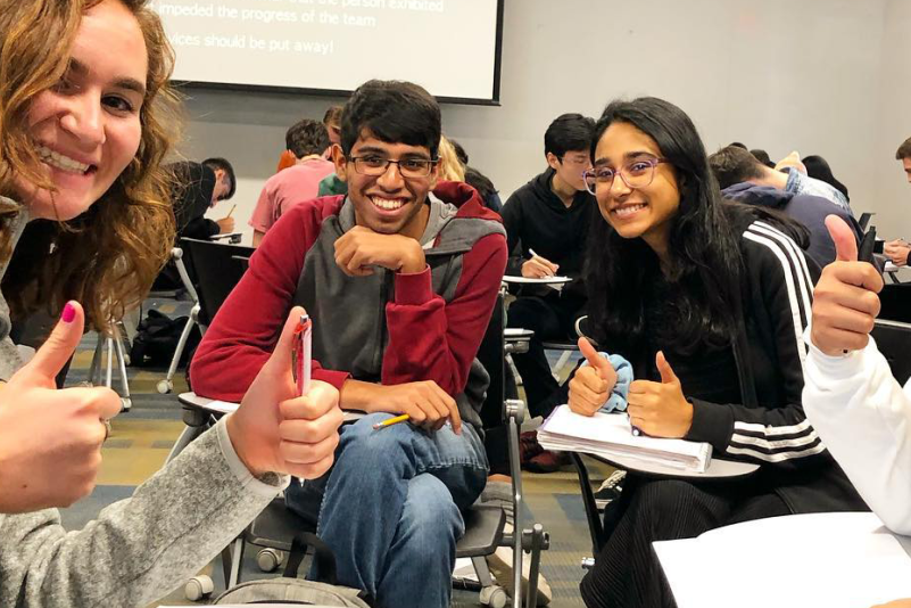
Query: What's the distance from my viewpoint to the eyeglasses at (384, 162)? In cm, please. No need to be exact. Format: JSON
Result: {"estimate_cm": 250}
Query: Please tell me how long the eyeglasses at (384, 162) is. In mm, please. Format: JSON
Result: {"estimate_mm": 120}
